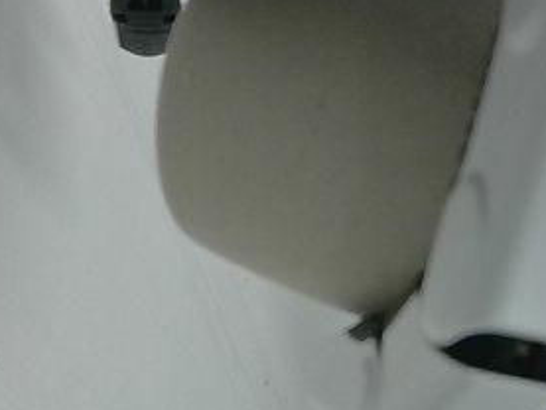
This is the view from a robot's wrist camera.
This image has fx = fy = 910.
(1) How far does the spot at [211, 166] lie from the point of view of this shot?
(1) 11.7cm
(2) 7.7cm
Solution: (1) 11.7cm
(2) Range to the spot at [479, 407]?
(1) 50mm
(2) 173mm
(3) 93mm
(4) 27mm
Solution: (3) 93mm
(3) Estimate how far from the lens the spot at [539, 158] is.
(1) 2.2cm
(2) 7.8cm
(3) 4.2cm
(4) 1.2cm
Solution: (2) 7.8cm
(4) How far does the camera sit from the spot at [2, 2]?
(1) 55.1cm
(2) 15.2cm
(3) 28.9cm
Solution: (3) 28.9cm
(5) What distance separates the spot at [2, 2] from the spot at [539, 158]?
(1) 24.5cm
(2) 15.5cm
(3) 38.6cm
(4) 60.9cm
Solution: (1) 24.5cm
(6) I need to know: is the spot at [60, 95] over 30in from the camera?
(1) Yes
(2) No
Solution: (2) No
